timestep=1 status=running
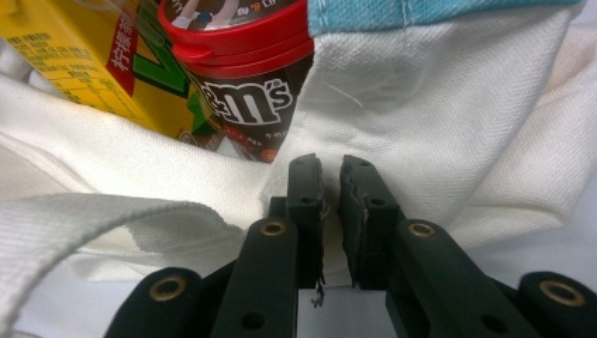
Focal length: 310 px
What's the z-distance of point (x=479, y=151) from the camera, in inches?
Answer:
3.7 inches
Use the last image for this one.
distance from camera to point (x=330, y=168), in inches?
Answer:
3.8 inches
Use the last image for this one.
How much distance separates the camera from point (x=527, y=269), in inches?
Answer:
4.3 inches
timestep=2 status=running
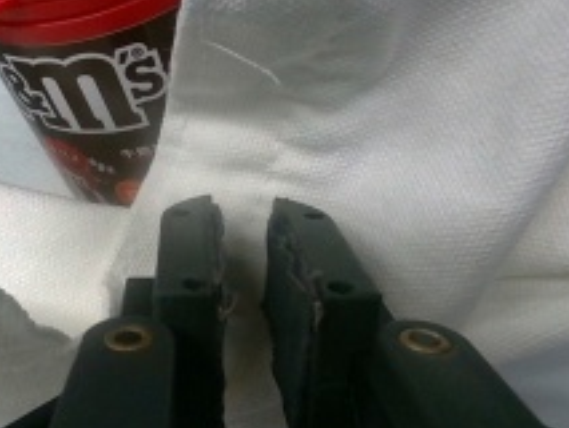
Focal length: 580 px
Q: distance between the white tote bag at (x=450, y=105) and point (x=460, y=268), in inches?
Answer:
1.0 inches
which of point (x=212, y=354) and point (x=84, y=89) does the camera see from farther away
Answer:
Point (x=84, y=89)
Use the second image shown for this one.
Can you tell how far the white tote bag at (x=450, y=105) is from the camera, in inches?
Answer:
3.9 inches
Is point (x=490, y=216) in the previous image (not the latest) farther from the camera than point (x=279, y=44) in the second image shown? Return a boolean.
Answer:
True
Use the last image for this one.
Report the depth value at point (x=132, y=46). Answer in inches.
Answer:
3.7 inches
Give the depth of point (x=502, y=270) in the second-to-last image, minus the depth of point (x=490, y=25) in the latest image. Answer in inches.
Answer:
0.8 inches
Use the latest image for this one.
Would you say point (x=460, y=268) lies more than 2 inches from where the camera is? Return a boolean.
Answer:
True
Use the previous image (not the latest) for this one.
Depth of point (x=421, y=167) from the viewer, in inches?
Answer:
3.9 inches
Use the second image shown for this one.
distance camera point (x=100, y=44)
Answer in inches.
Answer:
3.6 inches
